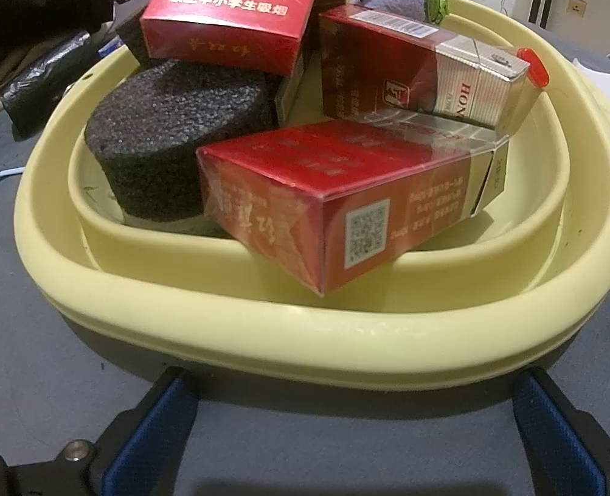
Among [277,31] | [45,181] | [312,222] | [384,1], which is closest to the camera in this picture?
[312,222]

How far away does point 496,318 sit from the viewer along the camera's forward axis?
6.8 cm

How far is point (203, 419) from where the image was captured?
10.7 cm

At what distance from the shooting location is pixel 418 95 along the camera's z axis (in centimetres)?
11.9

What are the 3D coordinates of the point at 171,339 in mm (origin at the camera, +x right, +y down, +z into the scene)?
(-29, 19, 76)

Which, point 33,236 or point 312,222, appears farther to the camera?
point 33,236

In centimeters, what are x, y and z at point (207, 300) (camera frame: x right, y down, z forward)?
(-2.1, 1.1, 7.6)

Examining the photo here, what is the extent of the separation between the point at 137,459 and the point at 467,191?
109 mm

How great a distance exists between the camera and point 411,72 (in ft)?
0.378

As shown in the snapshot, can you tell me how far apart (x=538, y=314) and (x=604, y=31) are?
207.2cm

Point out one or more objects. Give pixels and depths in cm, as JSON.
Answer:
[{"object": "pale yellow basin", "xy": [297, 321], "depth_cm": 7.1}, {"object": "black foam disc", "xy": [176, 139], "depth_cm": 9.0}]

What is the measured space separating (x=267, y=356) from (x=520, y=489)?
0.291 ft

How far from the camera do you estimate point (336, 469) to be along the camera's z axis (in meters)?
0.095

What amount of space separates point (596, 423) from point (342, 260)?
0.247 ft

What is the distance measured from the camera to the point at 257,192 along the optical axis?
0.245 ft

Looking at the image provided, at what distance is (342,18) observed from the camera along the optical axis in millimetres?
120

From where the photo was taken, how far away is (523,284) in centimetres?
10.1

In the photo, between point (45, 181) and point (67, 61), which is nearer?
point (45, 181)
